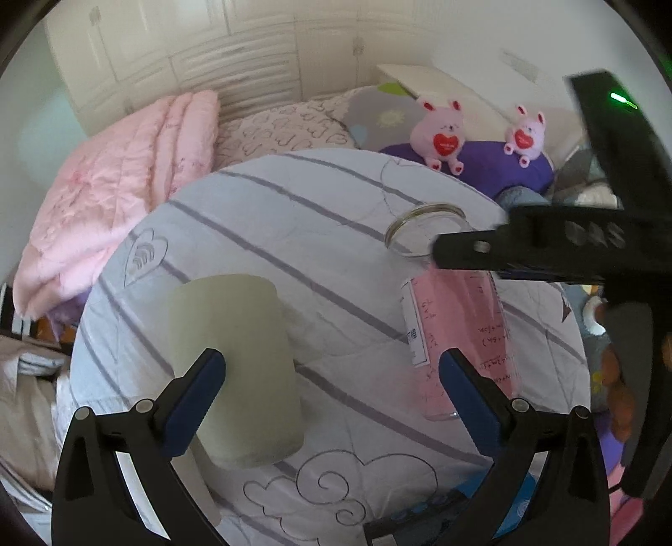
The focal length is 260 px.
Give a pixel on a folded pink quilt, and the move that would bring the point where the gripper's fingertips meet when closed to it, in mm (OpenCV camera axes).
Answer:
[114, 202], offset (-622, -249, 399)

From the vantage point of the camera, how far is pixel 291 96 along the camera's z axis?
56.62 inches

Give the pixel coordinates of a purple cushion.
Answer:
[496, 168]

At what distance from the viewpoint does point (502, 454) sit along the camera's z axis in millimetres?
44

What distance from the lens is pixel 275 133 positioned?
1024 millimetres

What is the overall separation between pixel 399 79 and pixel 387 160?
1134 millimetres

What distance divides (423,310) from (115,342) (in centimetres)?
26.3

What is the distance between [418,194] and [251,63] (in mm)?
1635

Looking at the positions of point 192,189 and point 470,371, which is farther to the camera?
point 192,189

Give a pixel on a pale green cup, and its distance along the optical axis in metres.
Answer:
(235, 370), 0.116 metres

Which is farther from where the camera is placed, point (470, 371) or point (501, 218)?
point (501, 218)

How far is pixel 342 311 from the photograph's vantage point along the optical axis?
193 millimetres

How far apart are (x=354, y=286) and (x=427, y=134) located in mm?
409

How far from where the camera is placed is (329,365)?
0.17 metres

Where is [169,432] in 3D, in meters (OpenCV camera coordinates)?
(-0.049, 0.048, 0.058)

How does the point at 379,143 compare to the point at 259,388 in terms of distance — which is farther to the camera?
the point at 379,143

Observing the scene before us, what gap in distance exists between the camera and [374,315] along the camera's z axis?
191 millimetres

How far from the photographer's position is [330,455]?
145 mm

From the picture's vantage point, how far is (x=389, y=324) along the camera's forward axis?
0.616 ft

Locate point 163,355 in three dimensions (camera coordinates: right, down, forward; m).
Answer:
(-0.138, 0.065, 0.175)
